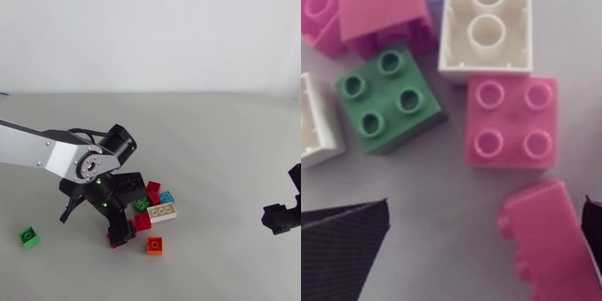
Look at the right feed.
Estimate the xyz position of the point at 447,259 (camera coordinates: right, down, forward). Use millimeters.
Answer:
(-2, 45, 124)

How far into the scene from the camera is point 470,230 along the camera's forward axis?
0.123 m

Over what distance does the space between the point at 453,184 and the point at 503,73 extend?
1.90 inches

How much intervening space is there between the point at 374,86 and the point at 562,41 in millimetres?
79

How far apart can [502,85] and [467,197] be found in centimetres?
4.6

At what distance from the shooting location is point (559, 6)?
12.2cm

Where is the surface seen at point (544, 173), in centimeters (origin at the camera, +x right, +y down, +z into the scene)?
(3.6, 0.9, 12.0)

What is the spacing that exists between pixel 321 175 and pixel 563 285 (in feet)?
0.352

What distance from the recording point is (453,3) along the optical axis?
10.8cm

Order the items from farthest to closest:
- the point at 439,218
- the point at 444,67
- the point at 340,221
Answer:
the point at 439,218 > the point at 444,67 > the point at 340,221

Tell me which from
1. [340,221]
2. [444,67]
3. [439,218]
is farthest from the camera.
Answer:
[439,218]

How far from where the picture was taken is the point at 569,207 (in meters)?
0.089

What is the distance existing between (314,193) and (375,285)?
0.160 ft

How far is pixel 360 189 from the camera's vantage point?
0.428ft

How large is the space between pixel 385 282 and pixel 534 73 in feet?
0.356

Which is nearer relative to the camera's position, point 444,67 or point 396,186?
point 444,67

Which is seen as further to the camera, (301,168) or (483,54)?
(301,168)

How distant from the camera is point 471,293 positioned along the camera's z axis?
0.122m

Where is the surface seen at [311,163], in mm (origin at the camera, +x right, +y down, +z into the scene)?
(-60, 6, 127)

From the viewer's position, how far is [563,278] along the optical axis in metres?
0.088

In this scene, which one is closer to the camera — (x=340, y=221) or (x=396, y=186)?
(x=340, y=221)

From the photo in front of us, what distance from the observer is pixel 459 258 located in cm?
12.3

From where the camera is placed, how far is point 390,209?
0.128 metres
